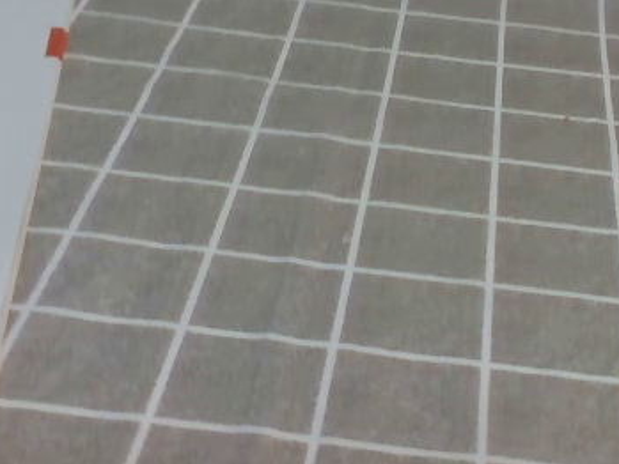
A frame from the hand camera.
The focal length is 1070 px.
What distance separates the surface at (289, 270) from the camera?
a) 37.5 centimeters
b) 71.4 centimeters
a
What distance is the surface at (41, 121) from the camera at?
a) 43.8 centimeters
b) 83.6 centimeters
c) 23.0 centimeters
a
Estimate depth: the surface at (275, 108).
a) 22.7 centimeters
b) 45.5 centimeters
c) 11.3 centimeters
b
Identify whichever of the surface at (20, 54) and the surface at (467, 261) lies farther from the camera.
a) the surface at (20, 54)
b) the surface at (467, 261)
a
Camera distance of the surface at (318, 287)?
a) 390.1 centimeters
b) 80.8 centimeters
c) 36.8 centimeters
d) 177.6 centimeters
c
What is the depth value of the surface at (242, 215)?
a) 23.7 centimeters
b) 14.1 centimeters
c) 8.4 centimeters
d) 39.8 centimeters
d
What's the straight distance from the surface at (41, 121) over to the surface at (242, 215)?
a) 18.1 centimeters
b) 5.2 centimeters
c) 2.7 centimeters
d) 9.7 centimeters
d
